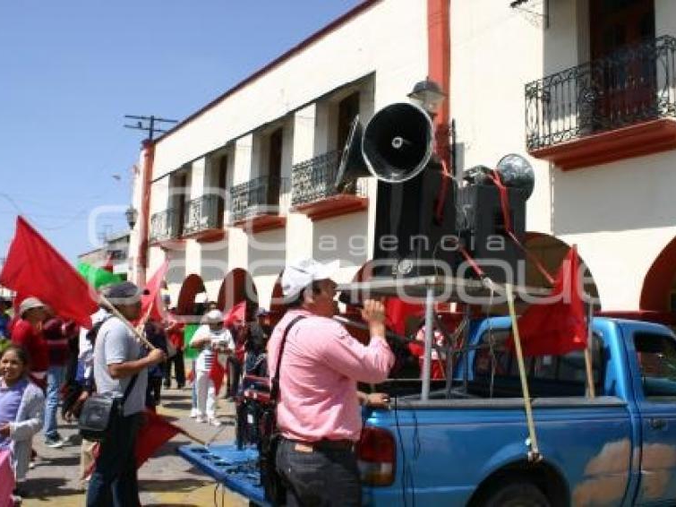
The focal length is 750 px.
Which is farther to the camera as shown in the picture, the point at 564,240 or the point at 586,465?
the point at 564,240

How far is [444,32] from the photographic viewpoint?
11.5 meters

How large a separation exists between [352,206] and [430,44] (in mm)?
3005

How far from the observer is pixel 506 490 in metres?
4.24

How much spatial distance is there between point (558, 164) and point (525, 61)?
5.42 feet

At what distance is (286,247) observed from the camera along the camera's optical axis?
50.5 feet

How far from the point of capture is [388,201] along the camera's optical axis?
204 inches

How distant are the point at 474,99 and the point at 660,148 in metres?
3.20

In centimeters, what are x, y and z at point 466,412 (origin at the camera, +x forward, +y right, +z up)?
(408, 69, -86)

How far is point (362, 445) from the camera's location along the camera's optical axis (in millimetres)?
3835

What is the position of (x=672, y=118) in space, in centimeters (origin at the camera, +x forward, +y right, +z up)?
(809, 360, 145)

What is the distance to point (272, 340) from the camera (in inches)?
149

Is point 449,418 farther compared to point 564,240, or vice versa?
point 564,240

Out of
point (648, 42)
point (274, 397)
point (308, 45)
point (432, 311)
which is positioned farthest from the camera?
point (308, 45)

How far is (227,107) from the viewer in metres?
18.4

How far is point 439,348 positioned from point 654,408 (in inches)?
57.3

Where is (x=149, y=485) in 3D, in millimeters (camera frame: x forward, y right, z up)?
(6757, -1690, -2079)

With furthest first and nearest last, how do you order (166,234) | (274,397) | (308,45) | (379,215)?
1. (166,234)
2. (308,45)
3. (379,215)
4. (274,397)

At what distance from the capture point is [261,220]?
15811 mm

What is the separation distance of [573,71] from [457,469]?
6.77 meters

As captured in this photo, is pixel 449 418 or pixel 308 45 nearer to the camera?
pixel 449 418

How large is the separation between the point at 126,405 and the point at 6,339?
427cm

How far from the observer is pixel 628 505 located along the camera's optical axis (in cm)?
481
